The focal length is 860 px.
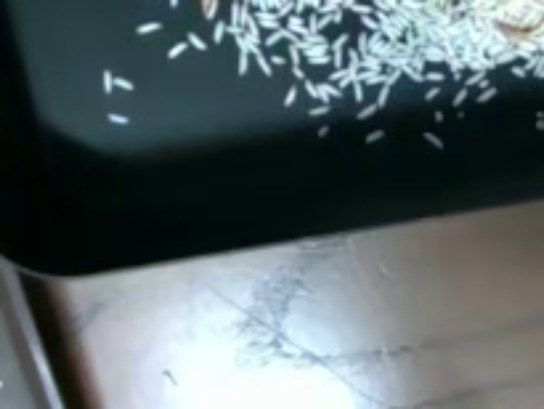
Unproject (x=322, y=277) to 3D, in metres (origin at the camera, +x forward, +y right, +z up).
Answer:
(0.287, 0.018, -0.024)

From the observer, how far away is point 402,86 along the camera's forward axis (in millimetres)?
263

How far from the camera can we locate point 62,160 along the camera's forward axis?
0.909 feet

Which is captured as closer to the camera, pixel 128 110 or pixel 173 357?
pixel 128 110

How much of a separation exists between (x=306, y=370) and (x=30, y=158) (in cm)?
11.2

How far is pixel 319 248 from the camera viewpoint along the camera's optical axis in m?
0.28

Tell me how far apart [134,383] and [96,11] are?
0.402 feet

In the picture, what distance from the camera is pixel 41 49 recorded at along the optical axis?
268 millimetres

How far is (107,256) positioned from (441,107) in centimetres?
10.8

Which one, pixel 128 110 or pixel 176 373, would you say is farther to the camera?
pixel 176 373

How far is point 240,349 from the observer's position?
0.969ft

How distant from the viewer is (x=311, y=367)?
29.6 centimetres

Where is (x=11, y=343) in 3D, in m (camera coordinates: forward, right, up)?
(0.294, -0.081, -0.044)

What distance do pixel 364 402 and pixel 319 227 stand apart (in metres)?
0.08

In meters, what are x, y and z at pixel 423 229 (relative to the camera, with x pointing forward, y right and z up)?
(0.280, 0.050, -0.008)

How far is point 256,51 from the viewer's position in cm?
26.4

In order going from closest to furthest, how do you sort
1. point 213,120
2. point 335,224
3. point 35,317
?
point 335,224 → point 213,120 → point 35,317

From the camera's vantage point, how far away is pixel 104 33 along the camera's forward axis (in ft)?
0.87

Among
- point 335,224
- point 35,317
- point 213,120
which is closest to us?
point 335,224

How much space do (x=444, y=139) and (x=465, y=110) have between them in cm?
1.1

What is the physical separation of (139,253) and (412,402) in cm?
11.1

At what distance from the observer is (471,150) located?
267mm
